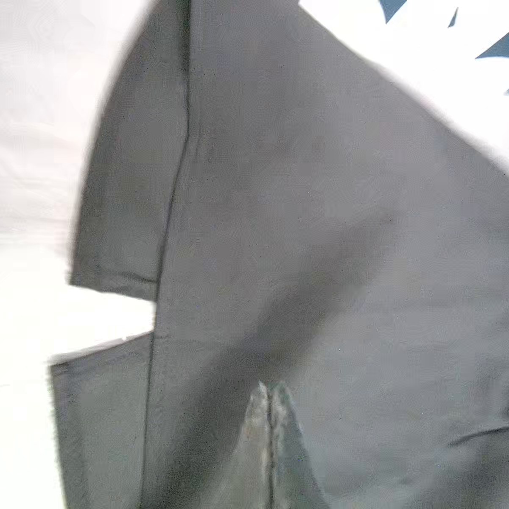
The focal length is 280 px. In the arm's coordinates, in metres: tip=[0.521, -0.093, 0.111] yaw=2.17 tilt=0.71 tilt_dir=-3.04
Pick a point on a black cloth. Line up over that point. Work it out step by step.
Black cloth: pixel (335, 198)
Spot straight below the gripper: (205, 351)
Gap right in the picture ≈ 0.096 m
Gap up in the picture ≈ 0.102 m
Picture right, in the arm's axes = (cos(yaw), sin(yaw)) = (cos(2.17), sin(2.17)) = (-0.564, 0.826)
Picture up, in the arm's axes = (-sin(yaw), cos(yaw)) = (-0.826, -0.564)
Move = gap right × picture right + gap up × picture up = 0.096 × (-0.564, 0.826) + 0.102 × (-0.826, -0.564) = (-0.138, 0.022) m
New position = tip + move = (0.521, -0.093) + (-0.138, 0.022) = (0.383, -0.071) m
Length of the move = √((-0.138)² + 0.022²) = 0.140 m
Already lined up (within 0.02 m)? 0.140 ≥ 0.02, so no
